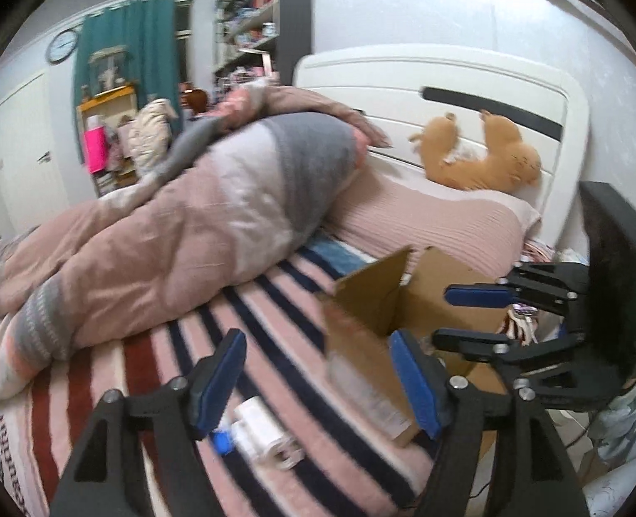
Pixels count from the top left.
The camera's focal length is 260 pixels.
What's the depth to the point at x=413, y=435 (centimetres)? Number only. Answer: 21.8
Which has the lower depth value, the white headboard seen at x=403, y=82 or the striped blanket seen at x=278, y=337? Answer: striped blanket
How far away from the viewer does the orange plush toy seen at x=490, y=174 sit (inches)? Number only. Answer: 23.4
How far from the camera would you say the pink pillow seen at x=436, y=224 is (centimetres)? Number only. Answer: 53.8
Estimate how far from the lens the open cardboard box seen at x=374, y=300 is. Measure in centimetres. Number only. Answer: 31.5
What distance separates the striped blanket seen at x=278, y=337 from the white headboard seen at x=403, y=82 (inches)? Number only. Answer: 38.8
